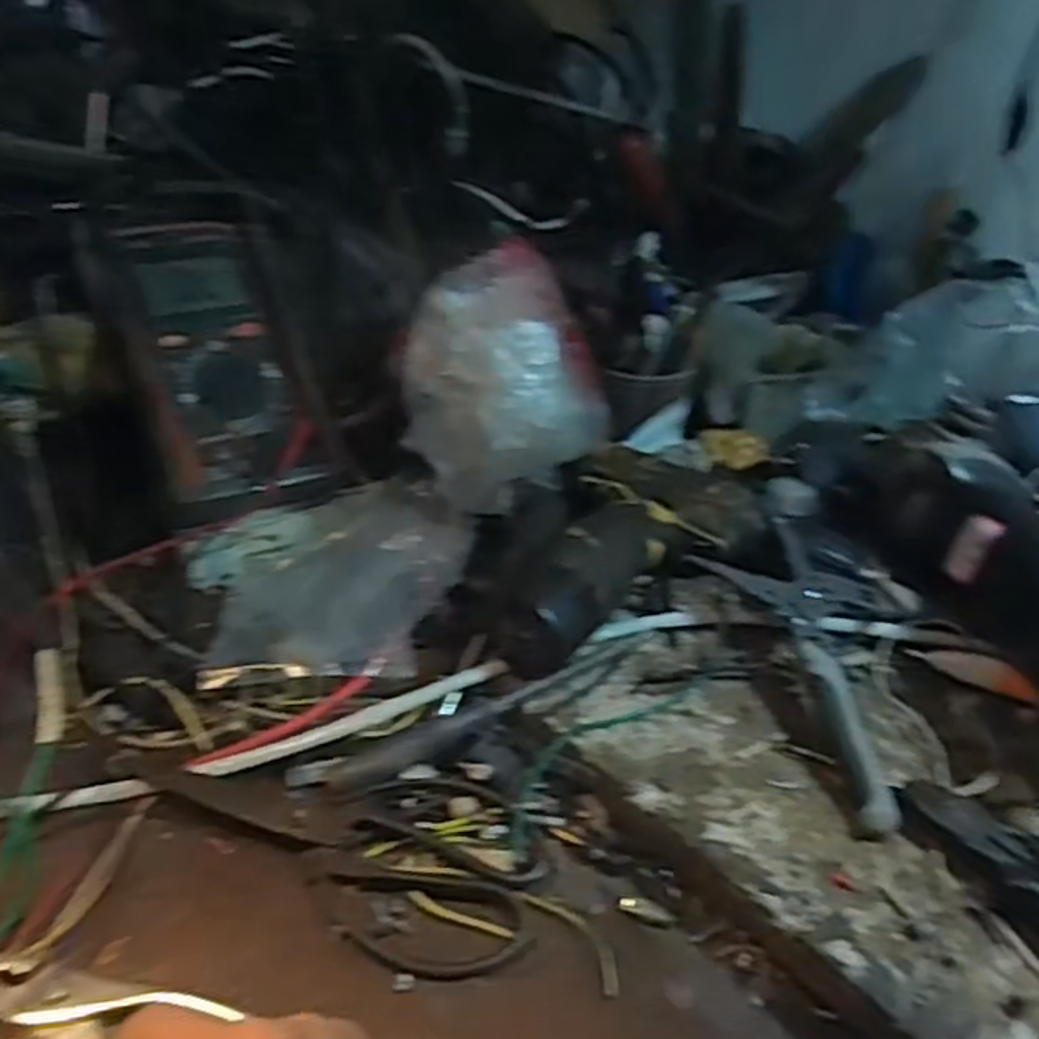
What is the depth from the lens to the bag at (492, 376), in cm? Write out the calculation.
Edges: (437, 279), (543, 476)
Actual span across the view ≈ 12.9 cm
Span in the image = √((543 - 437)² + (476 - 279)²) = 224 px
Focal length ≈ 920 px
Distance = focal length · actual span / span in the image = 920 · 12.9 / 224 = 53.0 cm
